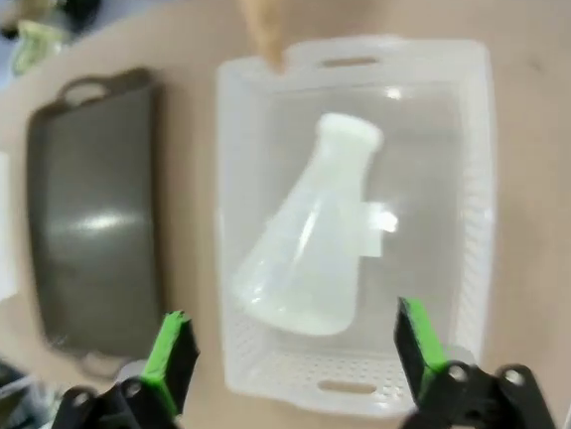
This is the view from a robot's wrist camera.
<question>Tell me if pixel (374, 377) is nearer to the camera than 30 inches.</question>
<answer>Yes</answer>
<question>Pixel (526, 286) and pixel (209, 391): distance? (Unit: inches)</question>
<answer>14.9 inches</answer>
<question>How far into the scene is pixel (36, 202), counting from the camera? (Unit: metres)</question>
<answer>0.476 metres</answer>
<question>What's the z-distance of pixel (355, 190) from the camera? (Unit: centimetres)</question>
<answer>30.3 centimetres</answer>
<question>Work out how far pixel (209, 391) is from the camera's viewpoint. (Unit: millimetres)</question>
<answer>404 millimetres</answer>
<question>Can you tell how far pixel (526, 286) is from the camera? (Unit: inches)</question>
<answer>11.0 inches</answer>
